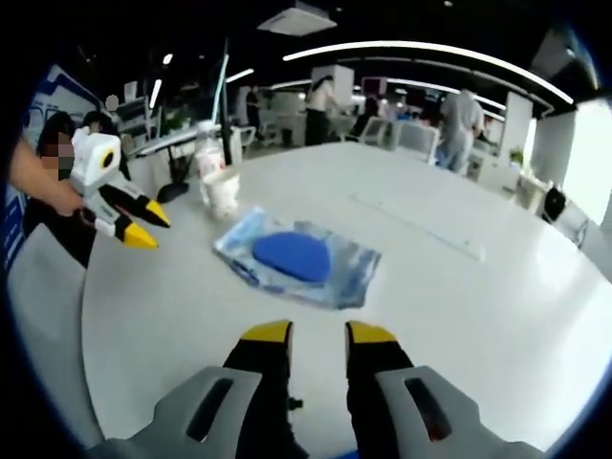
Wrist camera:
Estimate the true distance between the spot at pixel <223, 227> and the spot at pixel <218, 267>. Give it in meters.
0.100m
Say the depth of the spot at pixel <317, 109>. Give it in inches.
Estimated at 117.6in.
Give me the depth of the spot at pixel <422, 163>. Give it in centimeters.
I'd say 74.7cm.
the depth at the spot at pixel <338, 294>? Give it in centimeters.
Looks like 20.6cm.
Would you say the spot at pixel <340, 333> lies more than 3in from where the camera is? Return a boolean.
true
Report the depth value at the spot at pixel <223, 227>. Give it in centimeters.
Somewhere near 32.7cm.
